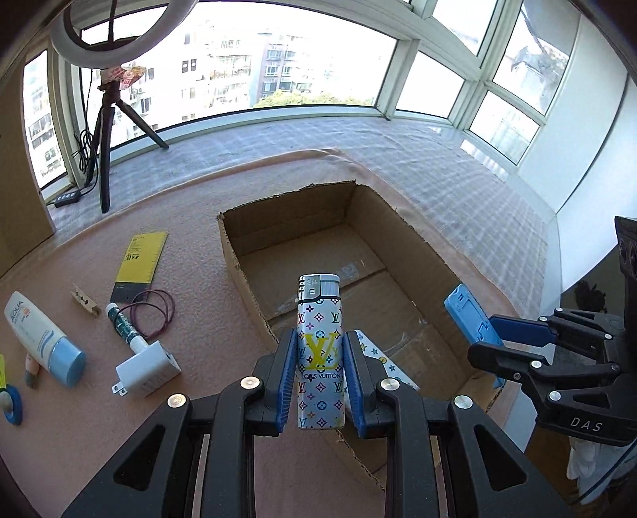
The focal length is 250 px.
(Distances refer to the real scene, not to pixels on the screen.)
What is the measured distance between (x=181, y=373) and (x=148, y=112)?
19.64 inches

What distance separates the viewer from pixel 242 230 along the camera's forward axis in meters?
0.226

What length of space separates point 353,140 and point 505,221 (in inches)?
17.07

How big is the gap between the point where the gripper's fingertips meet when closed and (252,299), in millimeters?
56

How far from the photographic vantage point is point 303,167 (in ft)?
1.262

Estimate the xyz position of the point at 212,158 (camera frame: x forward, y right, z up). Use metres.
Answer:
(0.366, -0.188, 0.199)

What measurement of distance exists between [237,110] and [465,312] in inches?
23.64

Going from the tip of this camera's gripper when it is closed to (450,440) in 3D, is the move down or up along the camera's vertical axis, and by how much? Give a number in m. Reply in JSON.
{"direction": "down", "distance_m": 0.019}

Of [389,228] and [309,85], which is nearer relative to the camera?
[389,228]

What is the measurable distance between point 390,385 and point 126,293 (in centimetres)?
25.8

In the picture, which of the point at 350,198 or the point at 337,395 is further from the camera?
the point at 350,198

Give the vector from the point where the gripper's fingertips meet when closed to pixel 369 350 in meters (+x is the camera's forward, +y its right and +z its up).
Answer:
(0.055, 0.039, -0.027)

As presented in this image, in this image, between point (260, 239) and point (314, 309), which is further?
point (260, 239)

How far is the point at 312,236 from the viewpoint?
28.4 cm

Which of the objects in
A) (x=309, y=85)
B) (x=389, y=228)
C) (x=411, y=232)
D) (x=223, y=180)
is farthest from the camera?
(x=309, y=85)

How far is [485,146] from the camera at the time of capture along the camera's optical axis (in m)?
1.019

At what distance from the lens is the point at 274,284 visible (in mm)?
237

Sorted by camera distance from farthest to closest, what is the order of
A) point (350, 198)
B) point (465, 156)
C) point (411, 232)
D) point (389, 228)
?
point (465, 156), point (350, 198), point (389, 228), point (411, 232)

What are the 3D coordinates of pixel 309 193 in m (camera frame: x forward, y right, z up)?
(0.244, -0.011, 0.082)

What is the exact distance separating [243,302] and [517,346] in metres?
0.353

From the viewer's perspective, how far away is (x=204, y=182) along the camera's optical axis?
317 mm

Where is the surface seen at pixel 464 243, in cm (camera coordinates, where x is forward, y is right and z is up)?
(36.5, 24.5, 4.9)

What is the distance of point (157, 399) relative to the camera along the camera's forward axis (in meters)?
0.152

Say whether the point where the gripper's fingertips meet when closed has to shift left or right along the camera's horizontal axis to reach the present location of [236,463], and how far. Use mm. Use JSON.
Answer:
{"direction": "left", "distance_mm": 20}

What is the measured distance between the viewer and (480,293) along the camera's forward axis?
30.0cm

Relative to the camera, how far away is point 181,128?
1.282ft

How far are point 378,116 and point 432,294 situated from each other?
73.7 cm
